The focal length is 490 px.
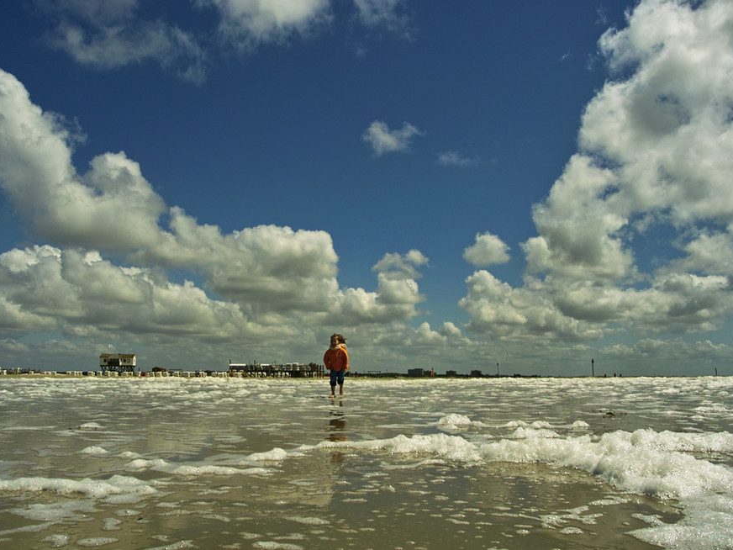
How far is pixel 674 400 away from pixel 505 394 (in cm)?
784

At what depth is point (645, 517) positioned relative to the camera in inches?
173

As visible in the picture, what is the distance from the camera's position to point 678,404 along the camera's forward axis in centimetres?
1720

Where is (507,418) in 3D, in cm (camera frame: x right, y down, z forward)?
(361, 369, 1249)

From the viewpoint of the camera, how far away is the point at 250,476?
5.88 metres

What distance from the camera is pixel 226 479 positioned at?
5.72m

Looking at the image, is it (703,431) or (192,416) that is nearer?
(703,431)

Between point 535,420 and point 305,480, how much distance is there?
8026 millimetres

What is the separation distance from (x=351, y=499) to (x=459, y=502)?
106cm

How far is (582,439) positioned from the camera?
8.16m

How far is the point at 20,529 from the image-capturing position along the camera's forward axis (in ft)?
13.3

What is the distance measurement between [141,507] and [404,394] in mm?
21600

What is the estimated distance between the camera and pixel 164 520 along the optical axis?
428 cm

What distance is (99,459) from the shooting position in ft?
22.6

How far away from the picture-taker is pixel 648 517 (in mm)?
4384

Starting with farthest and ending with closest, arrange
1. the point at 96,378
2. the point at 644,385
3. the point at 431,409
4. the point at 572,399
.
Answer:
1. the point at 96,378
2. the point at 644,385
3. the point at 572,399
4. the point at 431,409

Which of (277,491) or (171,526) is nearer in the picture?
(171,526)

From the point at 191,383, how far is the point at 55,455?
40.9 metres

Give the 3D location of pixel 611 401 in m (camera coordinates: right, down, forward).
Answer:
(9.49, 4.93, 18.79)

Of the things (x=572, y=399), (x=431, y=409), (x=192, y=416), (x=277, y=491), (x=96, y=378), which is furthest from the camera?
(x=96, y=378)

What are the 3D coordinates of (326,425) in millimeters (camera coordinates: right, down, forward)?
(-865, 3314, 10751)

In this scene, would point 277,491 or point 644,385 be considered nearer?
point 277,491

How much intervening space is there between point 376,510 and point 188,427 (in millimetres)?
7295
